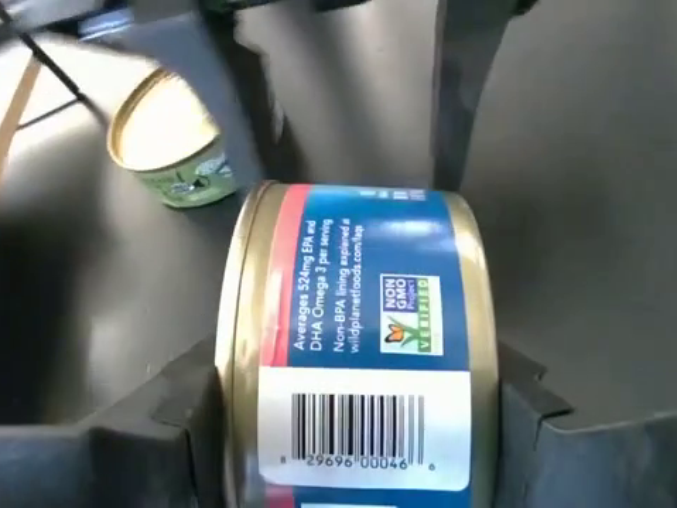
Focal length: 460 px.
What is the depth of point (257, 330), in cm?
8.3
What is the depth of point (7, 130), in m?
0.27
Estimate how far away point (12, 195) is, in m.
0.30
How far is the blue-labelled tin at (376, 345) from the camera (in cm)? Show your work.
Actual span ≈ 4.8 cm
Opposite edges: (216, 345), (495, 345)
Span in pixels = 495 − 216 = 279 px
Distance = focal length × actual span / span in pixels = 460 × 4.8 / 279 = 7.9 cm
